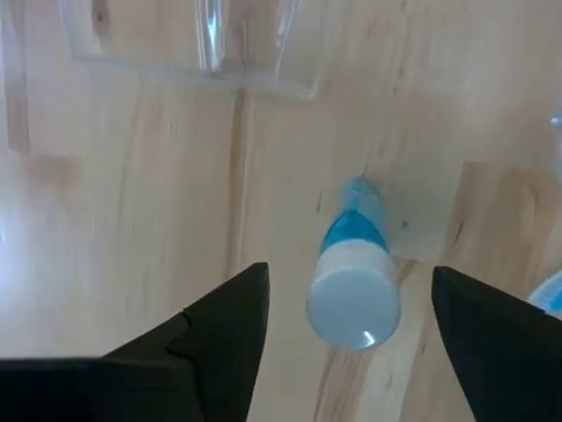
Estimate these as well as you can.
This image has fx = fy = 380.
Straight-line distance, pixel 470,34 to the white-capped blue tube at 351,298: 13.3 cm.
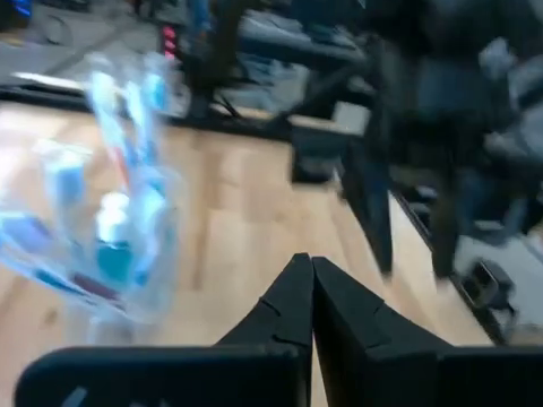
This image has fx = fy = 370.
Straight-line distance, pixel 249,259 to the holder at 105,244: 18.9 cm.
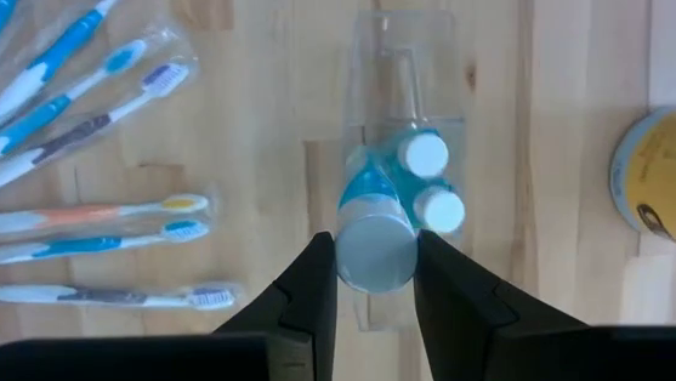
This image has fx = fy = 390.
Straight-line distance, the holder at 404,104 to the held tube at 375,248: 21.4 cm.
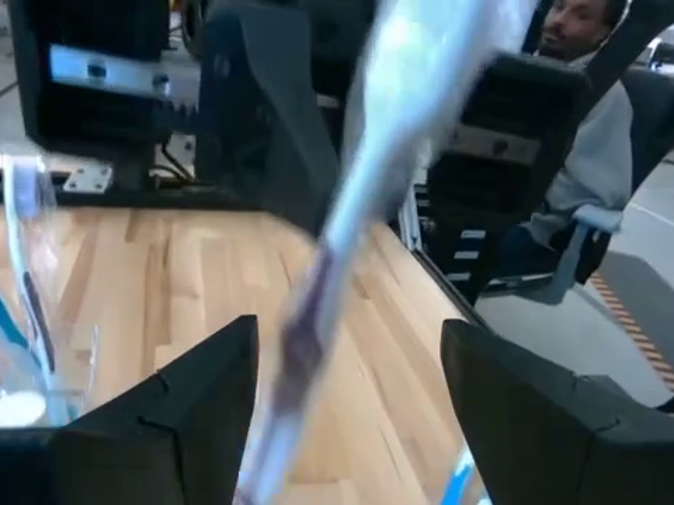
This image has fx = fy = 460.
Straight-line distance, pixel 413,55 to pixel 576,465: 7.8 cm.
